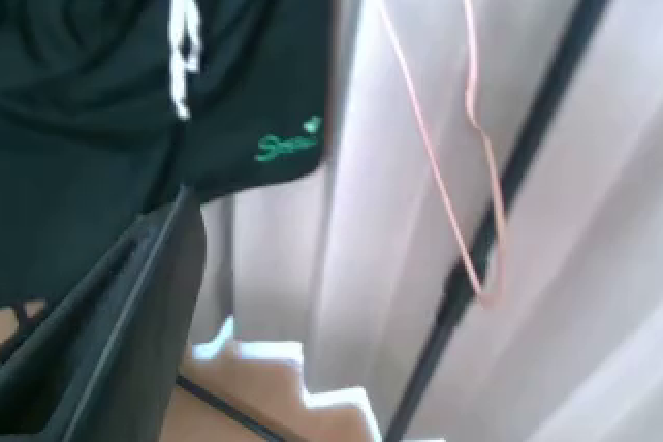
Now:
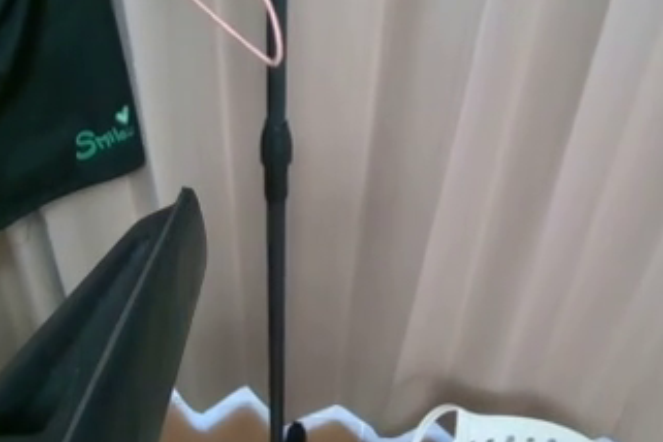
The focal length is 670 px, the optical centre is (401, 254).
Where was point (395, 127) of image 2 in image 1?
[607, 241]
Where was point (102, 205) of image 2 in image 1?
[282, 199]
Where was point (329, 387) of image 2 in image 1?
[443, 425]
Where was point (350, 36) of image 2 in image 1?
[593, 141]
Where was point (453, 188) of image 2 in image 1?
[647, 328]
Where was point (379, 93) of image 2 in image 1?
[602, 201]
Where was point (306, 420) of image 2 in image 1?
out of view
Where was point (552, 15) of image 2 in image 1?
out of view
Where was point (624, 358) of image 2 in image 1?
out of view
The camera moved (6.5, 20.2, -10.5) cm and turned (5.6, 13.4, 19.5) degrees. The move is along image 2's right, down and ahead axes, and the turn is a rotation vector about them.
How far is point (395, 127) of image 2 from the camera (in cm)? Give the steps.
In image 1: (607, 241)
Lens distortion: small
Without the rotation = (607, 241) rotated by (-5.6, -13.4, -19.5) degrees = (442, 265)
Disparity in y = 265 - 127 = 138 px
Pixels from centre = 265 - 254 = 11 px
Depth = (focal length * move down - pixels from centre * move ahead) / disparity = (670 * 20.2 - 11 * (-10.5)) / 138 = (13534 - (-115.5)) / 138 = 13649.5 / 138 = 98.9 cm
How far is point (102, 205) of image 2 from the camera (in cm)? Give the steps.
In image 1: (282, 199)
Lens distortion: small
Without the rotation = (282, 199) rotated by (-5.6, -13.4, -19.5) degrees = (112, 336)
Disparity in y = 336 - 205 = 131 px
Pixels from centre = 336 - 254 = 82 px
Depth = (focal length * move down - pixels from centre * move ahead) / disparity = (670 * 20.2 - 82 * (-10.5)) / 131 = (13534 - (-861)) / 131 = 14395 / 131 = 109.9 cm
